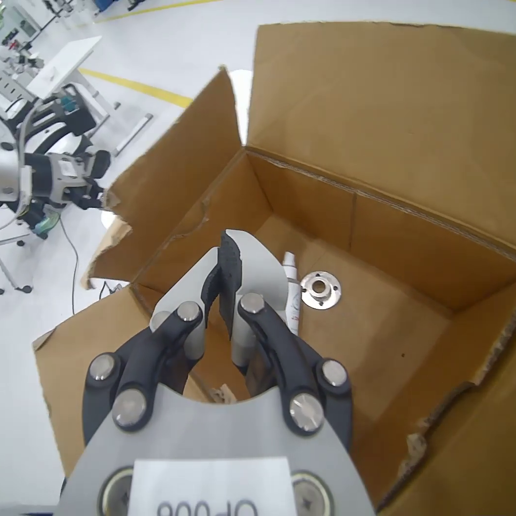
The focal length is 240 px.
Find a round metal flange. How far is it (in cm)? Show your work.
Position in the image: (321, 290)
Edge pixels: (319, 270), (322, 309)
Size in pixels = sqrt((322 - 319)^2 + (309 - 270)^2) = 39 px
Actual size: about 5.6 cm
Distance from the camera = focal length * actual size / size in pixels = 240 * 5.6 / 39 = 34.5 cm
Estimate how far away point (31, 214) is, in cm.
182.8
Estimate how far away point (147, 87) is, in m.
2.254
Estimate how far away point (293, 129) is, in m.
0.236
